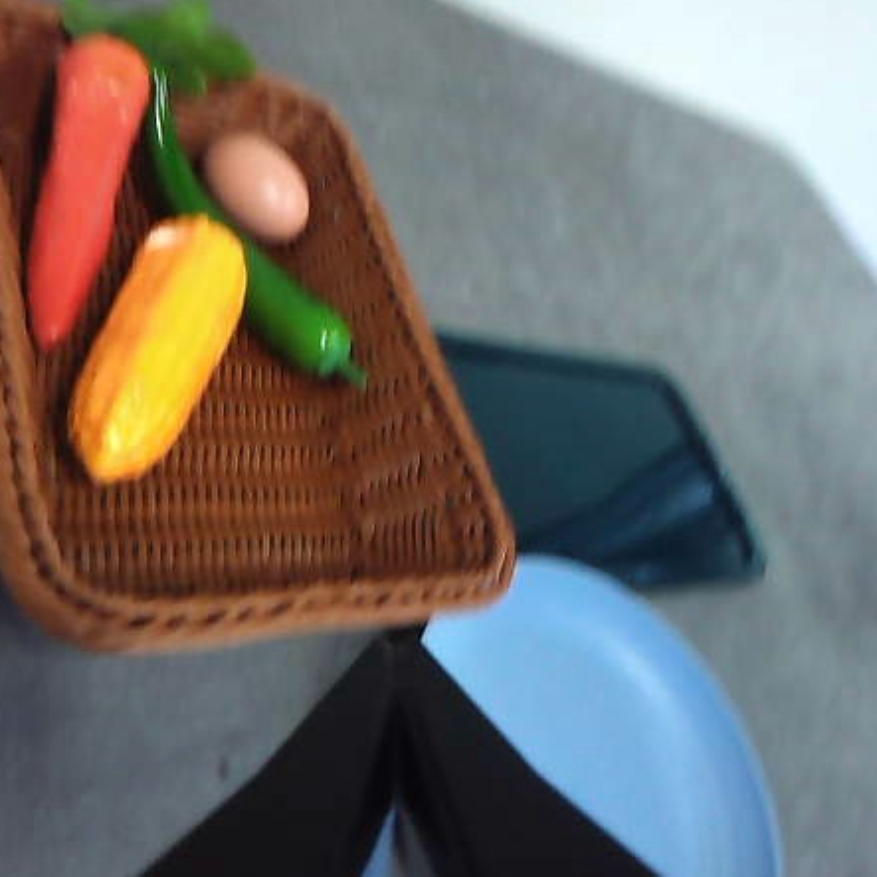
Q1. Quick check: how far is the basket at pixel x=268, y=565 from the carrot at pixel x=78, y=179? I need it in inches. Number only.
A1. 6.9

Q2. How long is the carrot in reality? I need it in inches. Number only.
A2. 5.2

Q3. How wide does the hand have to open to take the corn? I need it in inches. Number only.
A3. 1.8

